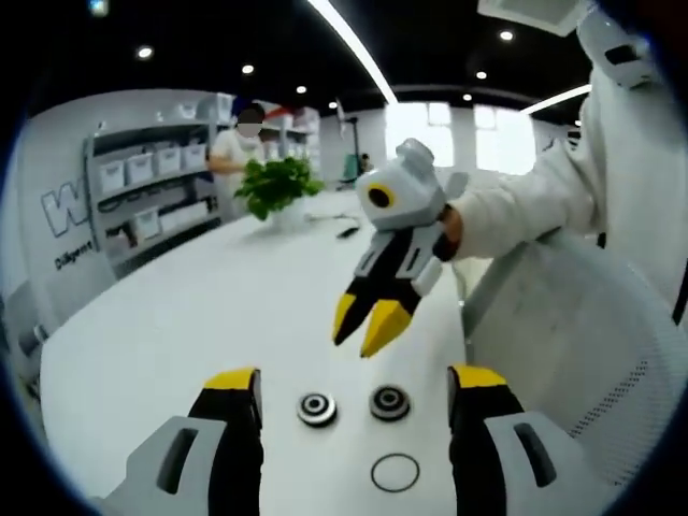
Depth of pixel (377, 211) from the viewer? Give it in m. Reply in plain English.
It's roughly 0.220 meters from the lens.

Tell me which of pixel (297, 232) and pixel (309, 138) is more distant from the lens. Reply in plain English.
Pixel (309, 138) is more distant.

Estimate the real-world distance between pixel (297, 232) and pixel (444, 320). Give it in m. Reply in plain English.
It's about 0.680 meters.

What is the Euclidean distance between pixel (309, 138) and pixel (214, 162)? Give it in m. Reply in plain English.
Around 3.123 meters, point to point.

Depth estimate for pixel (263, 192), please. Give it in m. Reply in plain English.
It's about 0.777 meters away.

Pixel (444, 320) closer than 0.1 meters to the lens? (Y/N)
N

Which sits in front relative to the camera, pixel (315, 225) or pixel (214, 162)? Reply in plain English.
Pixel (315, 225) is nearer.

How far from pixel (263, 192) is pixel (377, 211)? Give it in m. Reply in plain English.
Just about 0.689 meters.

